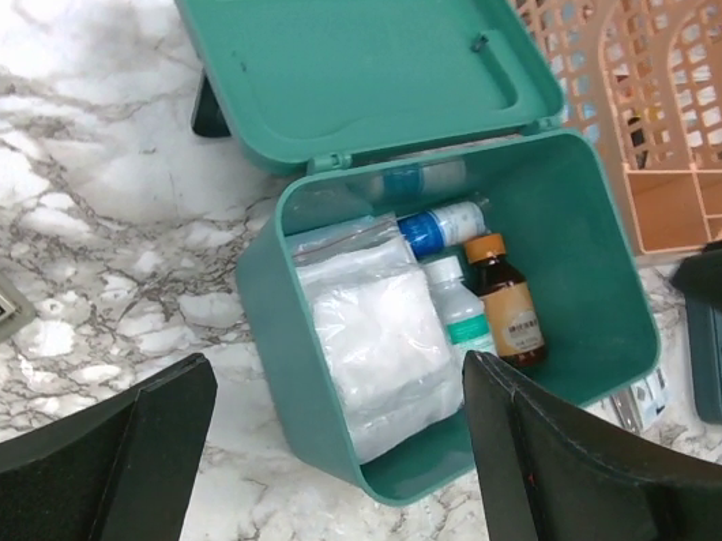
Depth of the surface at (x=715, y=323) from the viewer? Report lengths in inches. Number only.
19.7

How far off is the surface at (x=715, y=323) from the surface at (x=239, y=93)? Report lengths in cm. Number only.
48.0

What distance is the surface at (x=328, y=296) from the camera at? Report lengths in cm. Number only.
27.9

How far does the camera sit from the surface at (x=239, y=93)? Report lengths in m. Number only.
0.271

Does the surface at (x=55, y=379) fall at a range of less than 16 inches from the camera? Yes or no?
yes

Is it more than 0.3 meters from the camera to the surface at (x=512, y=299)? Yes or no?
yes

